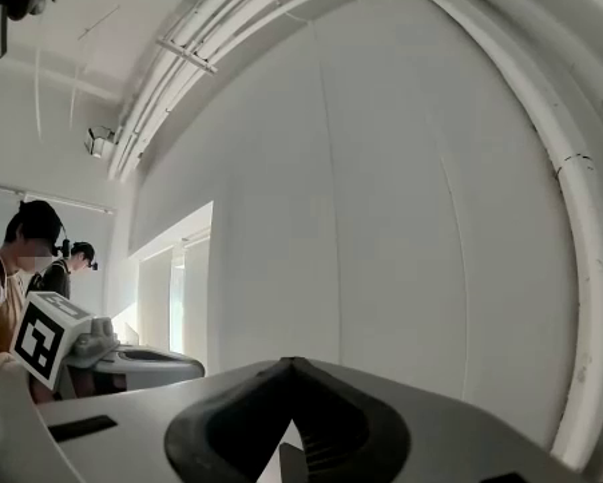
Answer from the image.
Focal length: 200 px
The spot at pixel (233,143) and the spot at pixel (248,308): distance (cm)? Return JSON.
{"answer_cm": 74.7}
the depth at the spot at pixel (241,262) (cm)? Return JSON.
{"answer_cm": 68.4}
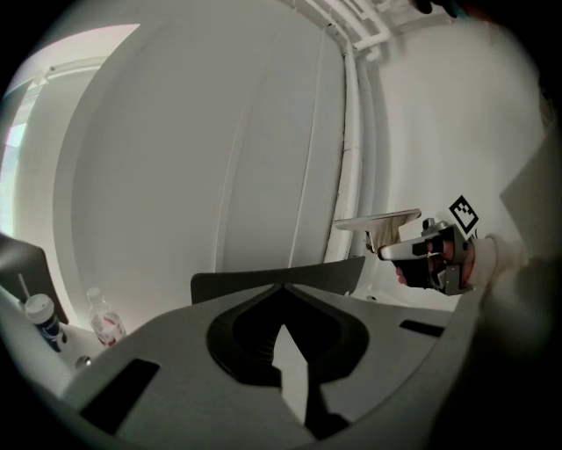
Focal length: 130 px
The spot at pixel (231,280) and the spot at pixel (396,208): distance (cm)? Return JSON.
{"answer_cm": 105.9}
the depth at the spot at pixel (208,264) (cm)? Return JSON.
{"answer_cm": 35.7}
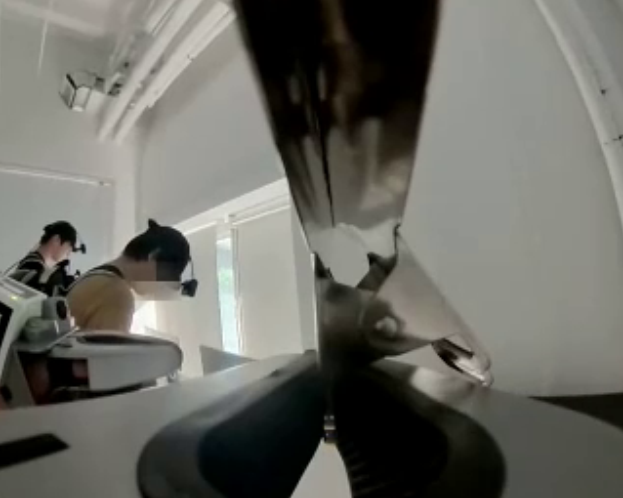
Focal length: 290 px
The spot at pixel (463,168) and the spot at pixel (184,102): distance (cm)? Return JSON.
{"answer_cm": 196.8}
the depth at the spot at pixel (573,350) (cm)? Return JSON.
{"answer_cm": 58.5}
